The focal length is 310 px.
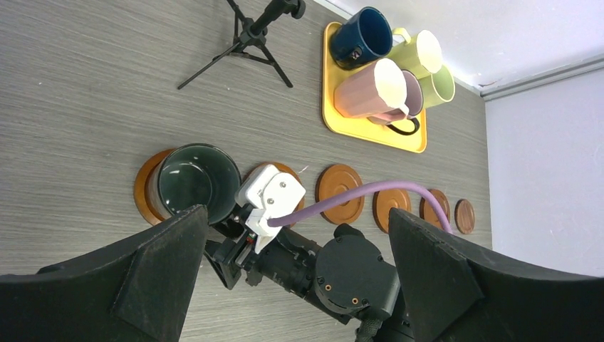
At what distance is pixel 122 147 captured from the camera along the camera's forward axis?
0.371 m

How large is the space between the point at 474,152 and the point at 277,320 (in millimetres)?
729

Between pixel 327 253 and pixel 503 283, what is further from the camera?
pixel 327 253

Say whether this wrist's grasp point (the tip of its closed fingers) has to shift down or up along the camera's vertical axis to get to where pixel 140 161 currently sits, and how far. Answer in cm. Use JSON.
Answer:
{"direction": "up", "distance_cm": 3.2}

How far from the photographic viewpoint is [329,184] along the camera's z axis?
0.541 m

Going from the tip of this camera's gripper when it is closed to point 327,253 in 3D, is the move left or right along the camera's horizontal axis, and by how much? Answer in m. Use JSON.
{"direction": "right", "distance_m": 0.023}

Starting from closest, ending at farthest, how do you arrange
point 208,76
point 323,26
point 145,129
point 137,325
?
point 137,325 < point 145,129 < point 208,76 < point 323,26

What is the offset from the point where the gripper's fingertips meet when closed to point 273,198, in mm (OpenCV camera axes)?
(-22, 4, 111)

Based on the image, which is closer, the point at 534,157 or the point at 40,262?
the point at 40,262

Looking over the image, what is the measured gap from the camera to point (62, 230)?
1.080ft

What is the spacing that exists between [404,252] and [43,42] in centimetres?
43.1

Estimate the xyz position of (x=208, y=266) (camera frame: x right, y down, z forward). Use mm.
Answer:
(-126, 126, 415)

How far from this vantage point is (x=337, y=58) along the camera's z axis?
581 mm

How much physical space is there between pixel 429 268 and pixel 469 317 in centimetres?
2.4

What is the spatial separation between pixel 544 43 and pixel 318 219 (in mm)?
698

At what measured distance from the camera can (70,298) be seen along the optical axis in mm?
61

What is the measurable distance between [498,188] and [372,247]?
0.850 meters

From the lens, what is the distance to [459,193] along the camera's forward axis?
805 millimetres

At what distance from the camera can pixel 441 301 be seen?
0.091 meters

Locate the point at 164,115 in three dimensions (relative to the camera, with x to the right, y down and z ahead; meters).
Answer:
(-0.180, -0.076, 0.404)

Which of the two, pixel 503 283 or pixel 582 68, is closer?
pixel 503 283

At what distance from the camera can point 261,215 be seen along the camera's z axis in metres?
0.253

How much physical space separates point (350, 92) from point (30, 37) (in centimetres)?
42.8

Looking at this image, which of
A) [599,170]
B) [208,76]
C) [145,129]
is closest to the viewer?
[145,129]

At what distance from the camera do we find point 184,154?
1.143 ft

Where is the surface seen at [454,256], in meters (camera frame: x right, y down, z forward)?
(0.042, 0.023, 0.085)

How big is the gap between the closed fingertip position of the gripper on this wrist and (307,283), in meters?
0.174
